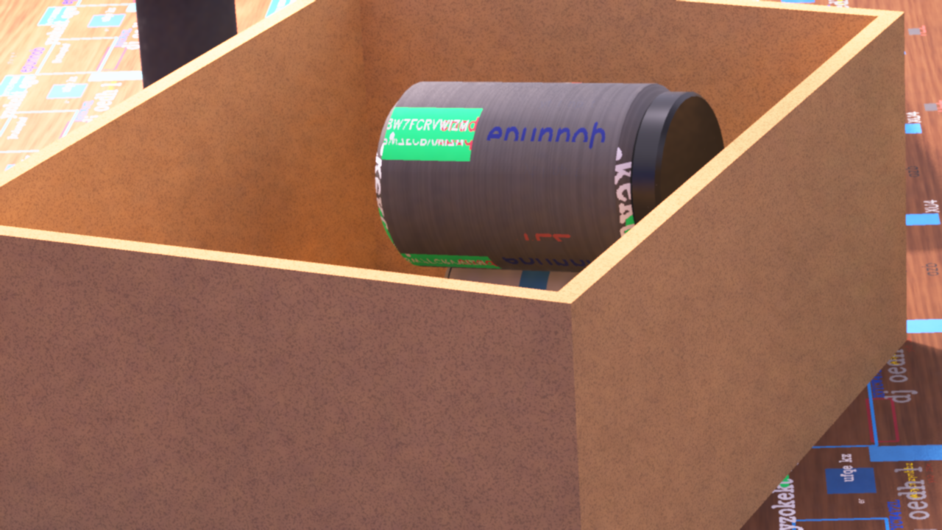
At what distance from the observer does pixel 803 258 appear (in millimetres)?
1521

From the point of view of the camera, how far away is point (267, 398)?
135.9 cm

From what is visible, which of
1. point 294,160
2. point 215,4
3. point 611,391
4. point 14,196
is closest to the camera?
point 611,391

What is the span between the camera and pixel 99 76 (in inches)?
85.23

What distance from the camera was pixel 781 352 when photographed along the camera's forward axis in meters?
1.507

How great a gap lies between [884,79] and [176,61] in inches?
18.39

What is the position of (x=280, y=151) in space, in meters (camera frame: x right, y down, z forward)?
(-0.095, -0.057, 1.673)

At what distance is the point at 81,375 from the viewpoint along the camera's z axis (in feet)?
4.578

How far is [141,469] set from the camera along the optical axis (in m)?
1.399

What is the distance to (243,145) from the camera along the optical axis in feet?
5.376

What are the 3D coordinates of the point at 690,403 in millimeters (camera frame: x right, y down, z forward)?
(92, 58, 1410)

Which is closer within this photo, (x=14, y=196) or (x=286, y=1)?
(x=14, y=196)

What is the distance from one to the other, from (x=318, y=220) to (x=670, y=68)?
198mm

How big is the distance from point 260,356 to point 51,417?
0.111m

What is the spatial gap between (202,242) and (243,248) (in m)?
0.042

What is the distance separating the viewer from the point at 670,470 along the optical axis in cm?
139.6

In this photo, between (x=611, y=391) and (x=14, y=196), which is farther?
(x=14, y=196)

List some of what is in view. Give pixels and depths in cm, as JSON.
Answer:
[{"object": "jar", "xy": [533, 168], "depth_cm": 153.6}]
